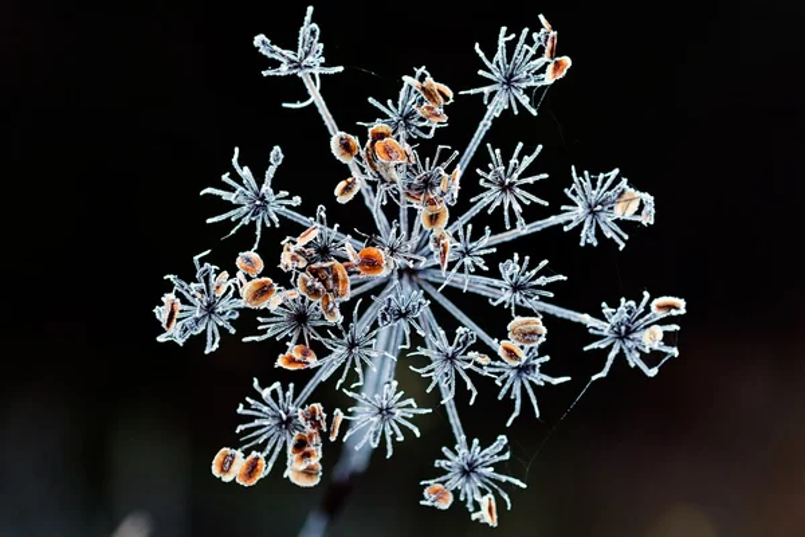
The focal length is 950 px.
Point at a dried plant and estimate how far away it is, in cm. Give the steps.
Location: (408, 278)
Opposite edges: (215, 471), (569, 65)
Span in pixels = √((569 − 215)² + (471 − 65)²) = 539 px
Physical span ≈ 10.4 cm
Depth = focal length × physical span ÷ span in pixels = 950 × 10.4 ÷ 539 = 18.3 cm
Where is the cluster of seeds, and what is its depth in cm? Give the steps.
Location: (295, 453)
Opposite edges: (220, 478), (338, 431)
Span in pixels = √((338 − 220)² + (478 − 431)²) = 127 px
Physical span ≈ 2.6 cm
Depth = focal length × physical span ÷ span in pixels = 950 × 2.6 ÷ 127 = 19.4 cm
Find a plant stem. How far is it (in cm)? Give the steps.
Location: (352, 164)
Opposite edges: (305, 74), (385, 231)
Span in pixels = √((385 − 305)² + (231 − 74)²) = 176 px
Physical span ≈ 3.4 cm
Depth = focal length × physical span ÷ span in pixels = 950 × 3.4 ÷ 176 = 18.4 cm
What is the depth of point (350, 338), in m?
0.183
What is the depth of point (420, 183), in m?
0.178
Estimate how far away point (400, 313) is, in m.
0.180
